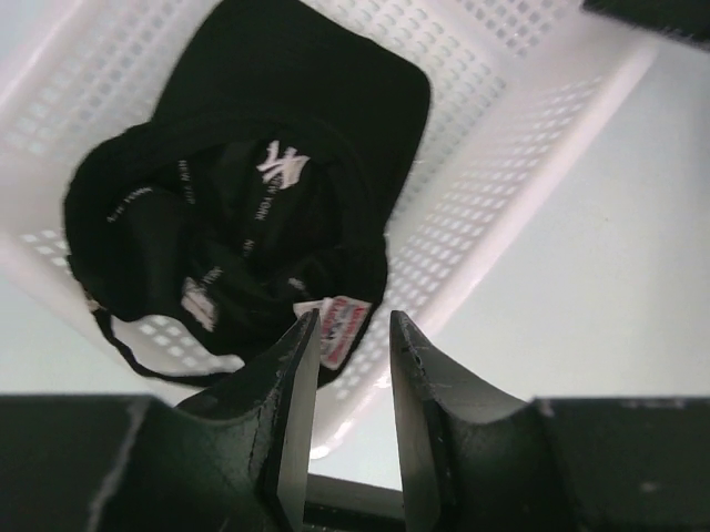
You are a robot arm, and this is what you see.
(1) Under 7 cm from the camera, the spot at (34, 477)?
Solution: Yes
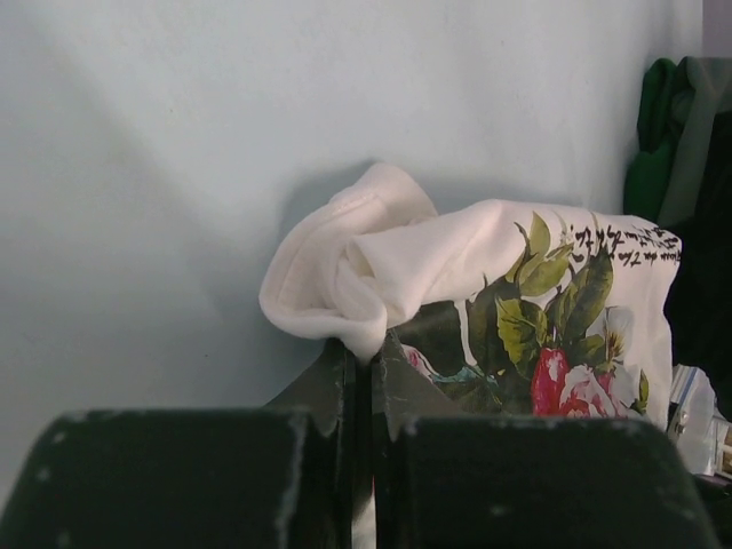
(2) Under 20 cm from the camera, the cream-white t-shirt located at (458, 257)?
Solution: Yes
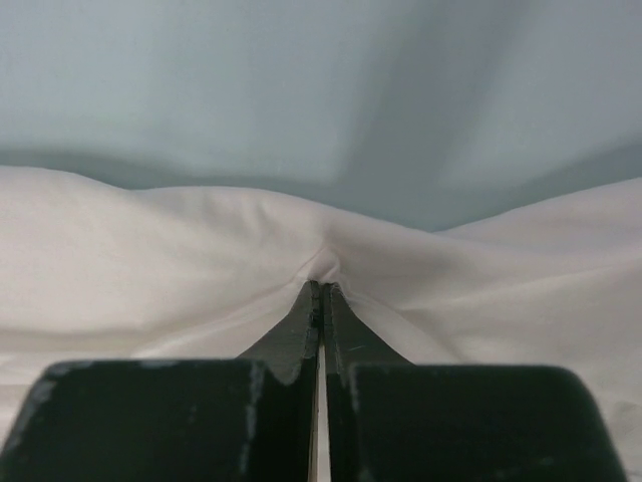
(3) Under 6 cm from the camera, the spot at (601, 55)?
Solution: No
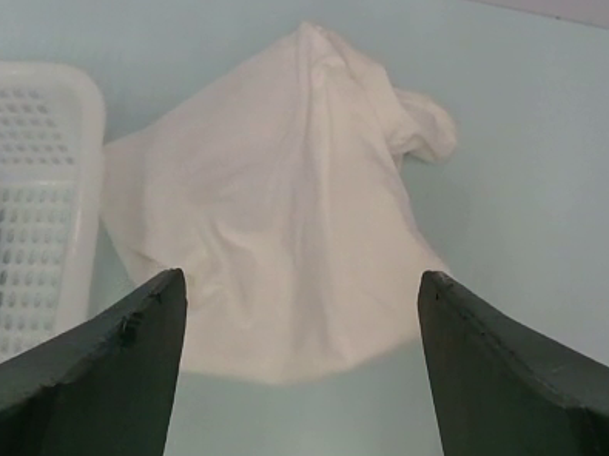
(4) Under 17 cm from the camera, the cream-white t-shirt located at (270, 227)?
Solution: No
